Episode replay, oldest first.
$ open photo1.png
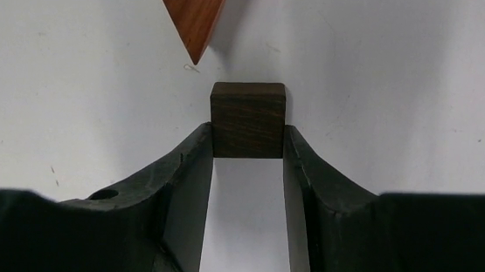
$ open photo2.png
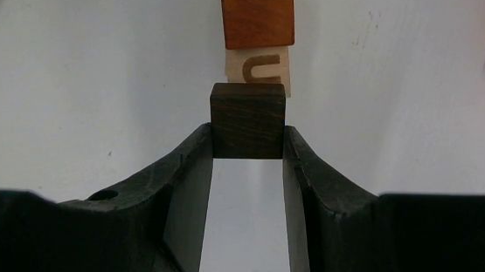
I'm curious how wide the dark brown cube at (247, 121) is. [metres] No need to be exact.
0.03 m
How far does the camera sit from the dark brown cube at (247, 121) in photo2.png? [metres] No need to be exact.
0.14 m
